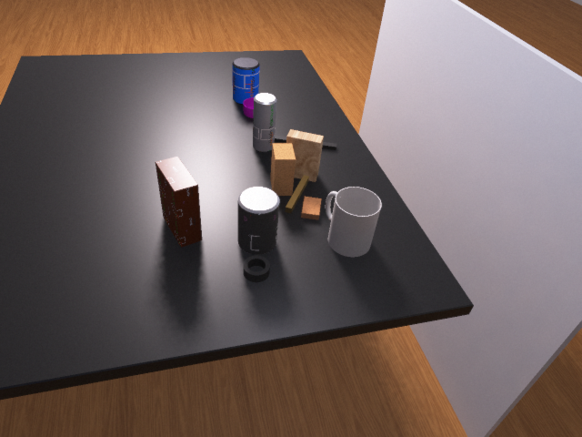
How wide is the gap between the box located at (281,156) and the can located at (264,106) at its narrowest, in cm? 10.5 cm
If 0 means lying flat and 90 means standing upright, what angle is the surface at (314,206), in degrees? 0°
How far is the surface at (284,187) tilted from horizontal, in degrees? 90°
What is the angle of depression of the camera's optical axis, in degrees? 41°
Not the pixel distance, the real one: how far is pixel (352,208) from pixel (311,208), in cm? 9.2 cm
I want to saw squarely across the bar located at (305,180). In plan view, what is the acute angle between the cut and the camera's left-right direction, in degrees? 15°
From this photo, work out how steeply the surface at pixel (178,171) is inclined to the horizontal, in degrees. 0°
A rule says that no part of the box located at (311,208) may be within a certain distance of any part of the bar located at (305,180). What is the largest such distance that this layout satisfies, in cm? 1.2 cm
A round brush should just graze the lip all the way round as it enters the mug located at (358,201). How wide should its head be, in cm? 8.3 cm
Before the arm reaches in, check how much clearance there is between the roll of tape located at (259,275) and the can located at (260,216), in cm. 1.6 cm
